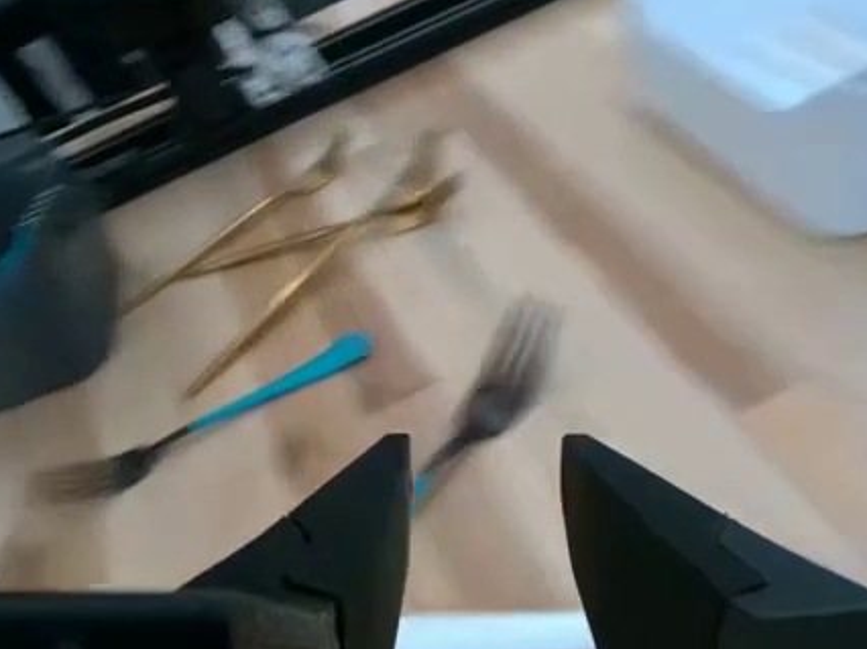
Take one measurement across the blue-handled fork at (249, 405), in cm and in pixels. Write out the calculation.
Real span ≈ 17.7 cm
Opposite edges: (45, 498), (370, 352)
Span in the image = √((370 − 45)² + (498 − 352)²) = 356 px
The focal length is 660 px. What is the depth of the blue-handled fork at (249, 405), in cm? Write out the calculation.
Depth = focal length × real span ÷ span in the image = 660 × 17.7 ÷ 356 = 32.8 cm
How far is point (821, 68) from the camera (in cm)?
37.1
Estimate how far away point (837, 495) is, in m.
0.231
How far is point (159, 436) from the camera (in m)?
0.332
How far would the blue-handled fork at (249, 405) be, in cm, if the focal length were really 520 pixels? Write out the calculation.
Depth = focal length × real span ÷ span in the image = 520 × 17.7 ÷ 356 = 25.9 cm
